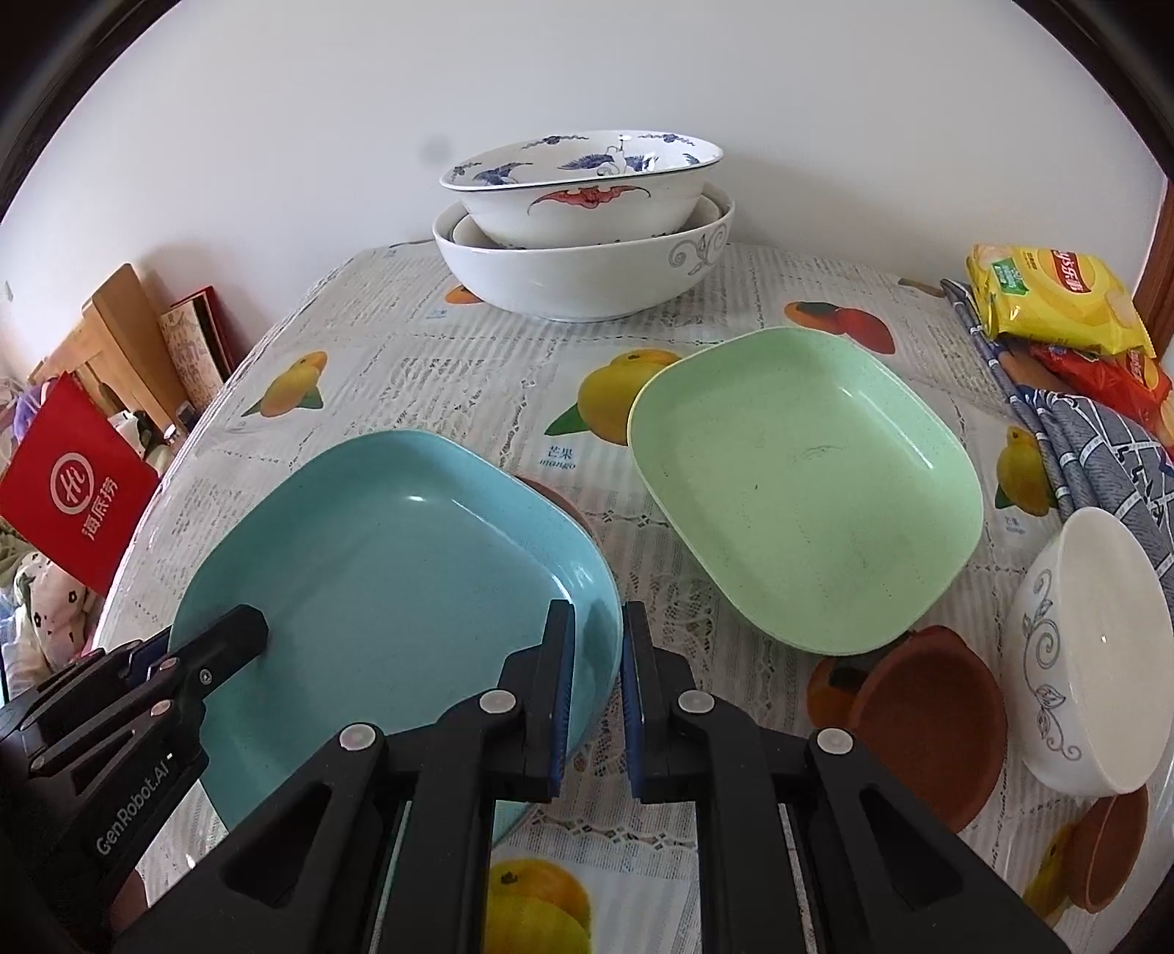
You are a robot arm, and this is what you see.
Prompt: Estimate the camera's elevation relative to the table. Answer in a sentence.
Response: It's 6.3 inches up.

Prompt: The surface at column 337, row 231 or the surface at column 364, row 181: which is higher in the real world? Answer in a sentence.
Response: It's the surface at column 364, row 181.

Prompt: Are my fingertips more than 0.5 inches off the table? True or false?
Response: True.

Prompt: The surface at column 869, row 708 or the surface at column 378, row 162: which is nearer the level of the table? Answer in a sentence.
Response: The surface at column 869, row 708 is lower.

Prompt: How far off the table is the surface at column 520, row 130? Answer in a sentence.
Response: Its height is 4.0 inches.

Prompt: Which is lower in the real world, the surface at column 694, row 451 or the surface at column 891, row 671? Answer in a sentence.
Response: It's the surface at column 694, row 451.

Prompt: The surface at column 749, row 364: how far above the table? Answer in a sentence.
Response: Its height is 0.9 inches.

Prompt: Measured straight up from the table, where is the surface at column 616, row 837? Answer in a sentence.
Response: It's 0.0 inches up.

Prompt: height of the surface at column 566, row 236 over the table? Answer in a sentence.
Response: Its height is 2.6 inches.

